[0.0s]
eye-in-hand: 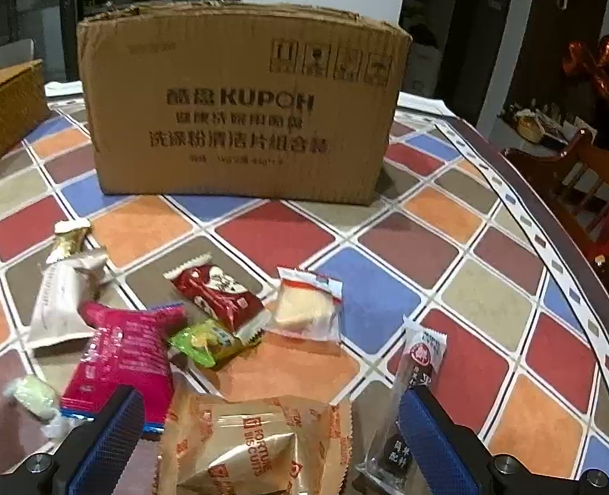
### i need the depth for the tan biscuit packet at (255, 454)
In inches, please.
4.4 in.

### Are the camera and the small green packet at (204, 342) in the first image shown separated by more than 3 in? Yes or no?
Yes.

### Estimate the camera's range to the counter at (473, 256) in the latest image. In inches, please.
11.2 in.

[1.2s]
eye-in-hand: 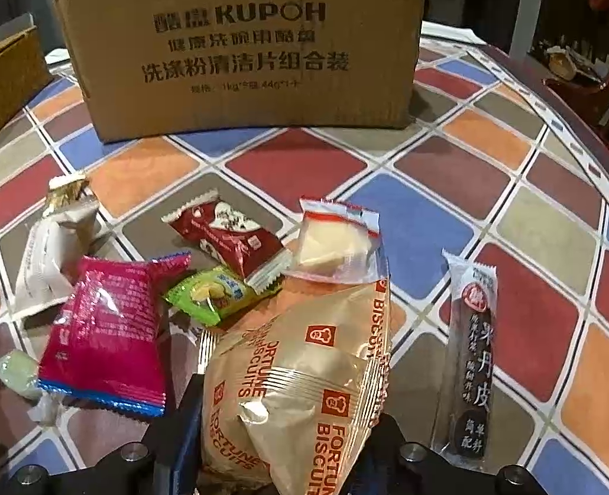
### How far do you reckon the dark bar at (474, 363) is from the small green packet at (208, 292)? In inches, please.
4.2 in.

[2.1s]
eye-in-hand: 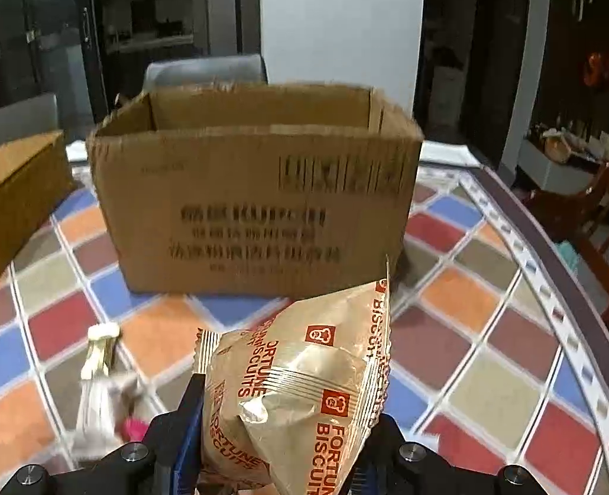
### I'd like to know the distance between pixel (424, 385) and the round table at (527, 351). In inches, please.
4.5 in.

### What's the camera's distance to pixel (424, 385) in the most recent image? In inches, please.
9.7 in.

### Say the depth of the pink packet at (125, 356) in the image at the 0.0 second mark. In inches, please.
5.7 in.

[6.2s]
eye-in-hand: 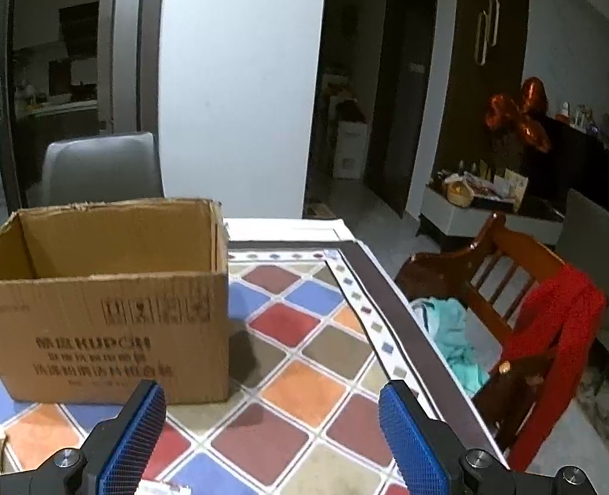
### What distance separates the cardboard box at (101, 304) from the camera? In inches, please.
9.2 in.

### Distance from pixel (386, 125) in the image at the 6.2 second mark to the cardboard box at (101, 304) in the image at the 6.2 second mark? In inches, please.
133.0 in.

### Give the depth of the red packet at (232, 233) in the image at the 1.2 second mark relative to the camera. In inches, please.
6.2 in.

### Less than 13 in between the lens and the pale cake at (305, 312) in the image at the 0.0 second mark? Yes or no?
Yes.

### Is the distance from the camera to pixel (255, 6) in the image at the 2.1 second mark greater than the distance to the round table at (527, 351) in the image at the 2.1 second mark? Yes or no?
Yes.

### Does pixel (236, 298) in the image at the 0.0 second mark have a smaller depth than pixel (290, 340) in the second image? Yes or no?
No.

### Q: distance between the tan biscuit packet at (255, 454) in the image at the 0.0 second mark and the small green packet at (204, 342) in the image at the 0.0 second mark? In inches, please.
2.7 in.

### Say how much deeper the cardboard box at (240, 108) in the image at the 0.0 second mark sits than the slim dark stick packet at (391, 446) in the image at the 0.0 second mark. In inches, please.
4.0 in.

